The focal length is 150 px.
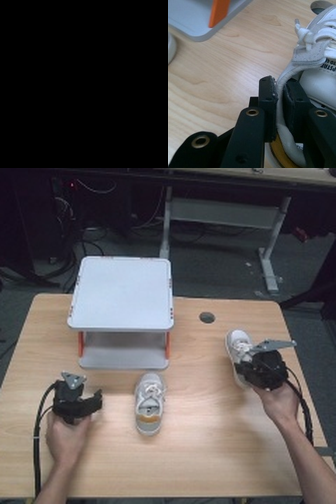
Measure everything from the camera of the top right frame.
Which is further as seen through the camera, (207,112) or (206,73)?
(206,73)

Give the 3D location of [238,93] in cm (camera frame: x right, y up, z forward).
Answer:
(-1.7, -1.3, 20.6)

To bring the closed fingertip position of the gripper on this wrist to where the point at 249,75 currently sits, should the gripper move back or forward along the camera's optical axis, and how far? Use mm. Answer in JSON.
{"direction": "forward", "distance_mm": 106}

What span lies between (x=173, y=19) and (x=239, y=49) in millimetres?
123

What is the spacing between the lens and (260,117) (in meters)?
0.070

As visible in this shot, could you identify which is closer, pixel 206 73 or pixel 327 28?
pixel 327 28

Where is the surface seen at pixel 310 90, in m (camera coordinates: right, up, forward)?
(0.037, -0.004, 0.094)

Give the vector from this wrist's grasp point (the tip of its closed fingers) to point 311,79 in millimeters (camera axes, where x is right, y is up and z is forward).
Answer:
(20, 11, -17)

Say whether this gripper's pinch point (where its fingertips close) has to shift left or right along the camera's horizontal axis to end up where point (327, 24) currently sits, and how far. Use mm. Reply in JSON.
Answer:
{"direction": "right", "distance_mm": 30}

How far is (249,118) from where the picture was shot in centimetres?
6.9

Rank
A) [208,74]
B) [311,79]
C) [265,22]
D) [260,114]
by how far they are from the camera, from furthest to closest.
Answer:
[265,22] > [208,74] > [311,79] > [260,114]

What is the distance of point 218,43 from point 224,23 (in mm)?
43

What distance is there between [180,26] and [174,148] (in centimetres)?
18.1

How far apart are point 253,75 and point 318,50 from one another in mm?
136

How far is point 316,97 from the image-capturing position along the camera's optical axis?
0.093 meters

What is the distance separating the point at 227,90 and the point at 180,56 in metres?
0.095

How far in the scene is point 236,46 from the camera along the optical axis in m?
0.241

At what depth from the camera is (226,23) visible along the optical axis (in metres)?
0.266

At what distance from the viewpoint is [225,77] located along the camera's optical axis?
218 millimetres

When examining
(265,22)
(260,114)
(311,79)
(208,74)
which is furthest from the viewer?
(265,22)

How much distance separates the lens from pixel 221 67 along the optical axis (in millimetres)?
225

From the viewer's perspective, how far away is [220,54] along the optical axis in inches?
9.27

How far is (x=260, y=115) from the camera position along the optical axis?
0.232 ft

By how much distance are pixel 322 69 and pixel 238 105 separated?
0.422ft

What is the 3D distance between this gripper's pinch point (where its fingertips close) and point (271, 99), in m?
0.031

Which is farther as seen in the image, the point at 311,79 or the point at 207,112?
the point at 207,112

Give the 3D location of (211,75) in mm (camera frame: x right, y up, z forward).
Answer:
(-57, 12, 220)
